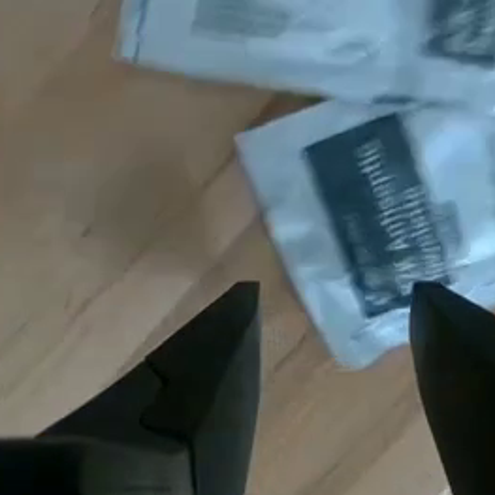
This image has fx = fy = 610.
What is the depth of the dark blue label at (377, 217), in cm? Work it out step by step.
Actual span ~ 1.9 cm
Opposite edges: (336, 234), (427, 198)
Apparent span = sqrt((427 - 336)**2 + (234 - 198)**2) = 98 px
Depth = focal length * actual span / apparent span = 610 * 1.9 / 98 = 11.8 cm
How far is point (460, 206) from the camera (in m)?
0.120
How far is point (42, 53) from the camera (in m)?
0.106
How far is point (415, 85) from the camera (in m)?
0.115
